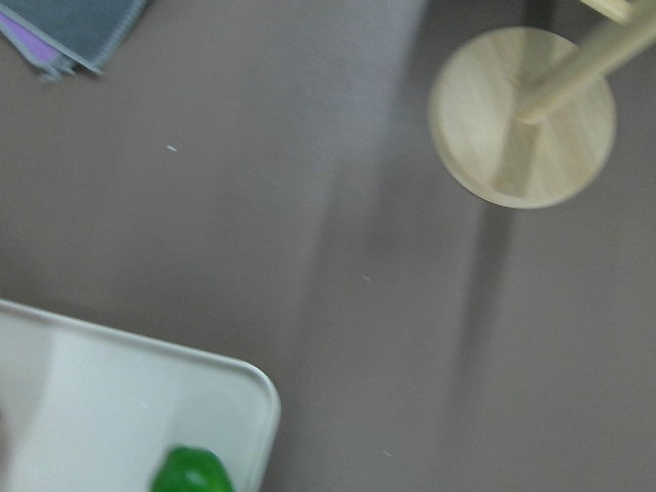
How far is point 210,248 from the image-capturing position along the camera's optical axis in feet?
1.18

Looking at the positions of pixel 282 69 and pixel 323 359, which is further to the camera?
pixel 282 69

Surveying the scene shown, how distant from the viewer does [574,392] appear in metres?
0.36

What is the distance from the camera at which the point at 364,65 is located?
38.6 cm

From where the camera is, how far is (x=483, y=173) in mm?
370

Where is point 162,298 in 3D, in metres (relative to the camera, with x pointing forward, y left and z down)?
(0.351, 0.124, 0.040)

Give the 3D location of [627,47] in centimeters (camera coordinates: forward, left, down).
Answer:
(25.5, -16.1, -10.6)

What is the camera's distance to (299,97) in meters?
0.38

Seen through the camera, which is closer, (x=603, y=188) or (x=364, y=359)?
(x=364, y=359)

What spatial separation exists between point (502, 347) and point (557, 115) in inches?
7.44

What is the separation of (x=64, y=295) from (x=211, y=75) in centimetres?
20.2

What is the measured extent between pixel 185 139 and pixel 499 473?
34.6 centimetres

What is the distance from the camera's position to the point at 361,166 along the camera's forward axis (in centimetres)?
37.5

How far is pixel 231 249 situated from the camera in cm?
36.0

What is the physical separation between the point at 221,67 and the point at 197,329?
0.678 ft

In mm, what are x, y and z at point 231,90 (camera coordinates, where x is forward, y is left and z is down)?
(376, 78, -122)

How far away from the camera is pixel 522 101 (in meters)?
0.37

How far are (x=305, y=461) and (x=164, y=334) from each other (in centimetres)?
13.8

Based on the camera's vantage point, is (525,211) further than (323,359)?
Yes

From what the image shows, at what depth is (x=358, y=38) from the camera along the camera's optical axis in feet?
1.27

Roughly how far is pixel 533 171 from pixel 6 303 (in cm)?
40.5
